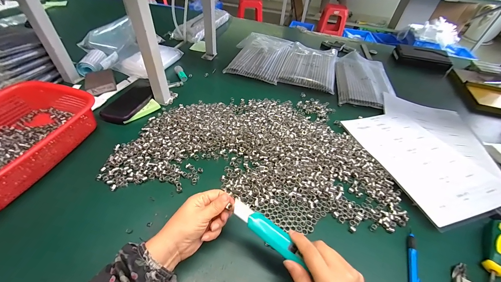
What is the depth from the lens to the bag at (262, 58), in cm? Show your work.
Opposite edges: (223, 69), (277, 81)
Physical size across the line of sight ≈ 20.9 cm
Apparent size = √((277 - 223)² + (81 - 69)²) = 55 px
Focal length ≈ 220 px
Depth = focal length × physical size / apparent size = 220 × 20.9 / 55 = 83.6 cm
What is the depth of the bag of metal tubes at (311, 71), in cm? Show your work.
Opposite edges: (278, 75), (334, 88)
Physical size across the line of sight ≈ 21.5 cm
Apparent size = √((334 - 278)² + (88 - 75)²) = 57 px
Depth = focal length × physical size / apparent size = 220 × 21.5 / 57 = 83.0 cm
